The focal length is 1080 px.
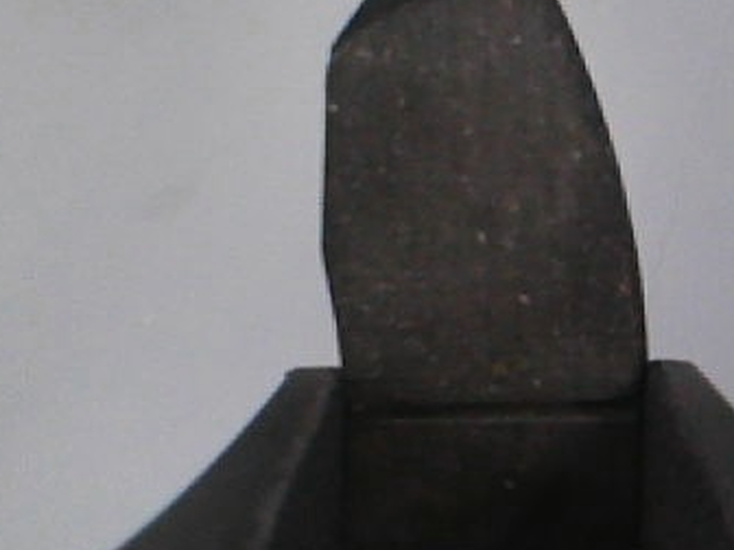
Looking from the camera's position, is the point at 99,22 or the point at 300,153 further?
the point at 99,22

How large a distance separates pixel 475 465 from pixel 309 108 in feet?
4.951

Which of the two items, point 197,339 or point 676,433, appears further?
point 197,339

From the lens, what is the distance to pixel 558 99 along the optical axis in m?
0.114

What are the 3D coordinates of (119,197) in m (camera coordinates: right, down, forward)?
(-0.344, -0.111, 1.563)

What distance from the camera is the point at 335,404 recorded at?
11.0 centimetres

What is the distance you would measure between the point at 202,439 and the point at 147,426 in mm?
71

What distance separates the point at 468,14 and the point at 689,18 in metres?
1.596

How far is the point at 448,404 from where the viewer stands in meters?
0.122

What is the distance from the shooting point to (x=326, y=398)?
110 mm

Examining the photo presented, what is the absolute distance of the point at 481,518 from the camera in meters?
0.125

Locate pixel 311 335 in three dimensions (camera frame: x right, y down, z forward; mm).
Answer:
(-67, 72, 1347)

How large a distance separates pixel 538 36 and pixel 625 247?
0.083 feet

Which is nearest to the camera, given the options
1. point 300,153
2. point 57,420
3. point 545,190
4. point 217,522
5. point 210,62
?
point 217,522

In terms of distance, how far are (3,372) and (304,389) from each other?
1367 millimetres

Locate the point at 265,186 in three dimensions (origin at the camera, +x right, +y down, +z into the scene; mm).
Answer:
(-141, -124, 1523)

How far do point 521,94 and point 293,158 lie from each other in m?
1.449

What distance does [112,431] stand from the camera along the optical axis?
1317 mm

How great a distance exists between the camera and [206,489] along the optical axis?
9.2cm

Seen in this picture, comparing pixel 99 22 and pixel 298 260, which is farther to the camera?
pixel 99 22

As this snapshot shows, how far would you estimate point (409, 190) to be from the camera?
0.118 m

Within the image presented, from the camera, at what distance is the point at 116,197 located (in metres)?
1.564

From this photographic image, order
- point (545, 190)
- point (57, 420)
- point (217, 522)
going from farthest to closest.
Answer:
point (57, 420) > point (545, 190) > point (217, 522)
